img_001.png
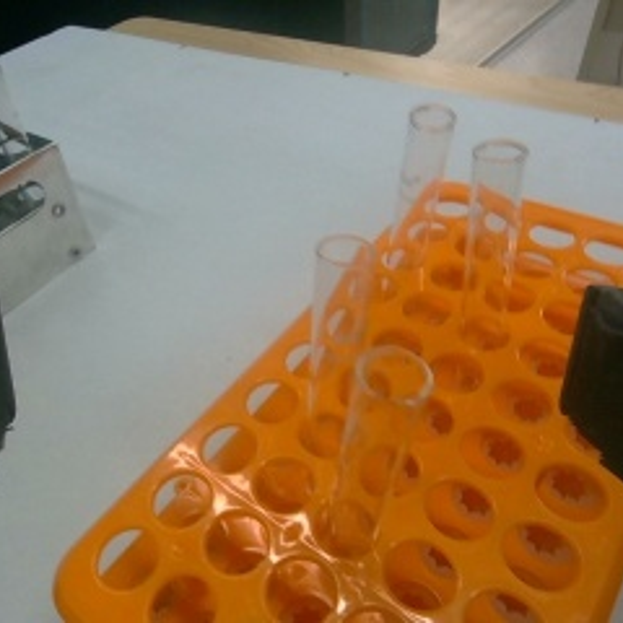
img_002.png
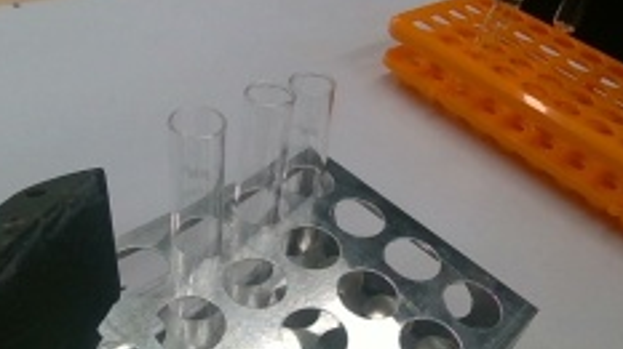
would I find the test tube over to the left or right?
left
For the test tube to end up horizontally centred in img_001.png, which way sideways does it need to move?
left
